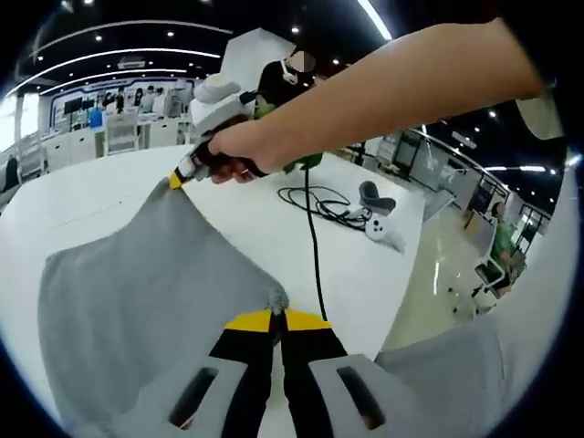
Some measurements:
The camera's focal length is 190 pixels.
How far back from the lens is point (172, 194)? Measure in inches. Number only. 11.0
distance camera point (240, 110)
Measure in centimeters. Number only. 21.0
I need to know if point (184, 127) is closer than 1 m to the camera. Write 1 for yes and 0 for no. 0
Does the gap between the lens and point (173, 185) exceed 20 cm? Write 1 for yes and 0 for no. 1
